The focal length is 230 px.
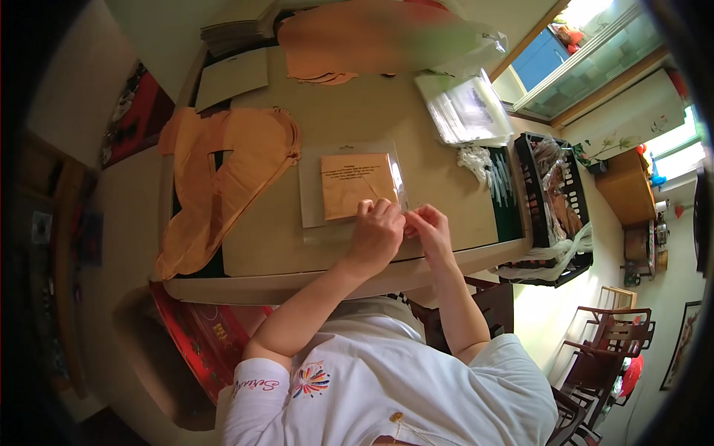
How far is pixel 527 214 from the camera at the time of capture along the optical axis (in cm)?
50.2

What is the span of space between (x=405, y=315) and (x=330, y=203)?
321 millimetres

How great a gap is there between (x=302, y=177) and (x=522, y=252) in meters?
0.576

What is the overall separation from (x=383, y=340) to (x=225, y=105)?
594 millimetres

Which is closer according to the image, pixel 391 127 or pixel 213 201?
pixel 213 201

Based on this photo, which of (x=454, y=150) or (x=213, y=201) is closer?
(x=213, y=201)

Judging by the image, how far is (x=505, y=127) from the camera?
49.3 centimetres

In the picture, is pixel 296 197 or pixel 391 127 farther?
pixel 391 127

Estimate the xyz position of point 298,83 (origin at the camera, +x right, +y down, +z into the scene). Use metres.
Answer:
(-0.153, -0.328, 0.457)

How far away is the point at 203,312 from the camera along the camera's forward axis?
1.671 ft

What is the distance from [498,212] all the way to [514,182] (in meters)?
0.107

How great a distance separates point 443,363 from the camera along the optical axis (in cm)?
27.0

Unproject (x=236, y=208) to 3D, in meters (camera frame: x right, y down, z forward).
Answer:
(-0.244, -0.024, 0.393)

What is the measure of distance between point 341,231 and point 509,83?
8.885ft

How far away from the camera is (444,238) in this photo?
0.364 meters

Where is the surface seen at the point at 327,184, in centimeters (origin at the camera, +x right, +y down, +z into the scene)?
(-6.6, -6.8, 41.7)

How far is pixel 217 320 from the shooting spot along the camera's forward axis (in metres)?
0.565

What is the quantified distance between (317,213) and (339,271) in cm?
13.0

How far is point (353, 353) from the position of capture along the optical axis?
0.297 metres

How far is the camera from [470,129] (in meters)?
0.473

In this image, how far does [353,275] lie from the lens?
32.6 cm
